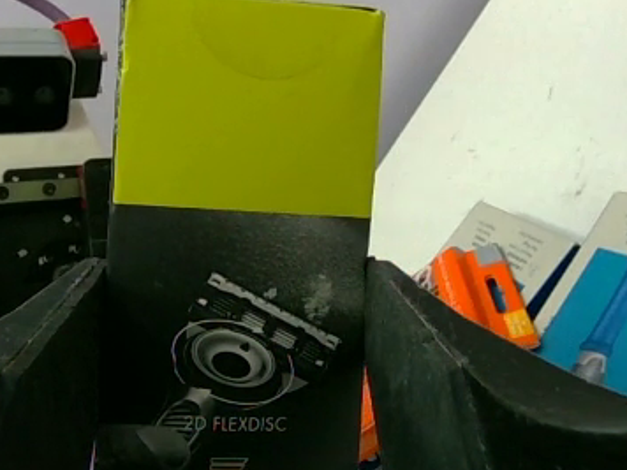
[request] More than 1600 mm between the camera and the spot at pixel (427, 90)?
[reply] no
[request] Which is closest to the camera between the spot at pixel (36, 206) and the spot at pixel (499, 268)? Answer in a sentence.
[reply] Comparing how far the spot at pixel (36, 206) and the spot at pixel (499, 268) are from the camera, the nearer is the spot at pixel (36, 206).
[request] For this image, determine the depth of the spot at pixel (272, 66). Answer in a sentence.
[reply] The range from the camera to the spot at pixel (272, 66) is 129 mm.
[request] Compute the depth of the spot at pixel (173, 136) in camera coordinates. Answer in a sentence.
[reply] The z-distance from the camera to the spot at pixel (173, 136) is 127 mm.
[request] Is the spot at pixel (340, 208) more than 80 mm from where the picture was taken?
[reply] yes
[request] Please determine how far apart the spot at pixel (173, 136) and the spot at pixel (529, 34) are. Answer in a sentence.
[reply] The spot at pixel (173, 136) and the spot at pixel (529, 34) are 656 mm apart.
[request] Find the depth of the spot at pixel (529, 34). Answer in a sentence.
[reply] The depth at the spot at pixel (529, 34) is 708 mm.
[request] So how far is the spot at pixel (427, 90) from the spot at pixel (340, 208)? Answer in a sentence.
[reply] The Euclidean distance from the spot at pixel (427, 90) to the spot at pixel (340, 208) measures 746 mm.
